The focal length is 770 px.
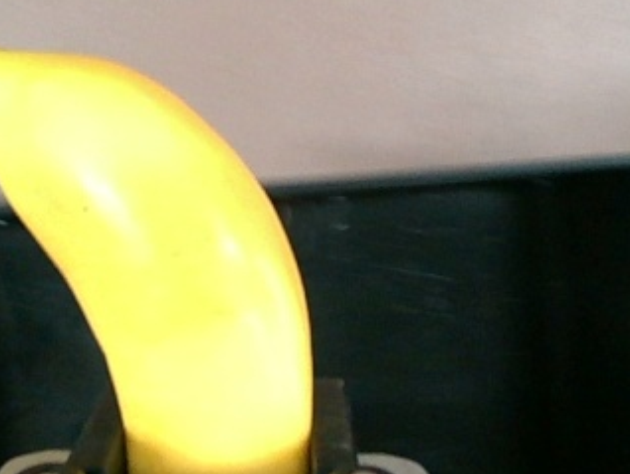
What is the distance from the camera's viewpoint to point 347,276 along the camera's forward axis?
36.2 centimetres

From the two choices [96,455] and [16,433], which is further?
[16,433]

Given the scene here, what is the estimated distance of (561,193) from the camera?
359mm

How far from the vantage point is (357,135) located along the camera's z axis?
0.357 m

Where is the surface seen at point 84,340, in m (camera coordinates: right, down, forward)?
(-0.109, 0.048, 0.363)

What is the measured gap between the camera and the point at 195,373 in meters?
0.134

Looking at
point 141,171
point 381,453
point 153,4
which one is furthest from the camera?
point 381,453

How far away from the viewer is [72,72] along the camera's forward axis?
5.15 inches

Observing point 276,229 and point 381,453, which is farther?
point 381,453

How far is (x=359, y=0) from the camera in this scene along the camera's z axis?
349mm

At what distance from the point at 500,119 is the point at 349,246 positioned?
3.60 inches

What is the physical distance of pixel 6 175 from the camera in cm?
13.2

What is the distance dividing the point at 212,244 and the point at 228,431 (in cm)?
3.3

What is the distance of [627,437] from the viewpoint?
352 mm

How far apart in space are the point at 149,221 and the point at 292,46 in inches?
9.42

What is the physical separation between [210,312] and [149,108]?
0.121 feet

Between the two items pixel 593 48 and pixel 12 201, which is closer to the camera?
pixel 12 201

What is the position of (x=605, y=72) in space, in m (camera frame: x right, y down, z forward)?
(0.134, -0.077, 0.357)

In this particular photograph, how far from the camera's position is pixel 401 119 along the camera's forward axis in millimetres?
357

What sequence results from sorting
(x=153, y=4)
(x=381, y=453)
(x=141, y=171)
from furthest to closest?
(x=381, y=453), (x=153, y=4), (x=141, y=171)

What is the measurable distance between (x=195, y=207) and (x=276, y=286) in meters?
0.020

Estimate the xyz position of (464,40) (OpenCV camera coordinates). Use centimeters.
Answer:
(6.9, -9.1, 35.3)
